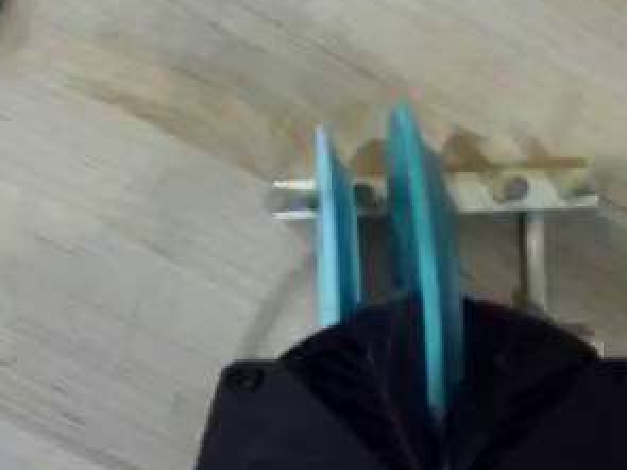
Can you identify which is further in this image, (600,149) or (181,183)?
(181,183)

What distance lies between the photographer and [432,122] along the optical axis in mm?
311

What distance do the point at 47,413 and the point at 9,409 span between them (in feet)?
0.052

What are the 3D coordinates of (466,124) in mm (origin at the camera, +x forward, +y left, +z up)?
(309, -62, 45)

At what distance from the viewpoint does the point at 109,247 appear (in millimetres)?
334

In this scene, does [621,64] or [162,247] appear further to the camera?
[162,247]

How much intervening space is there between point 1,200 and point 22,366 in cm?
6.9

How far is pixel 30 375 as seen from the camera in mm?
341

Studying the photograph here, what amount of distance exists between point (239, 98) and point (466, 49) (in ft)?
0.307

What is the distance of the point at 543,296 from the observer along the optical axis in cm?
29.9

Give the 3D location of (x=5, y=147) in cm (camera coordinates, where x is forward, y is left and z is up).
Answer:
(34.0, 12.3, 3.5)

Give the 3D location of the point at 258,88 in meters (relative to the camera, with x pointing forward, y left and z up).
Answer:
(0.322, 0.021, 0.059)

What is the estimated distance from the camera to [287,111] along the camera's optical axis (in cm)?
32.1

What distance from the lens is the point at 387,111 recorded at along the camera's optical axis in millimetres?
314

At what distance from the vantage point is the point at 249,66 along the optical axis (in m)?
0.323

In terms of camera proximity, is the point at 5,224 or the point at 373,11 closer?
the point at 373,11

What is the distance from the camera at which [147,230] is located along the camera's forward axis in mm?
331

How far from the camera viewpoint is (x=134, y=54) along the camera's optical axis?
1.082ft

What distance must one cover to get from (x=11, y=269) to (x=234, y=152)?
4.09 inches

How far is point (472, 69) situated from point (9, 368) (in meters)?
0.226

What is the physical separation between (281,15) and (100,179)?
3.89 inches
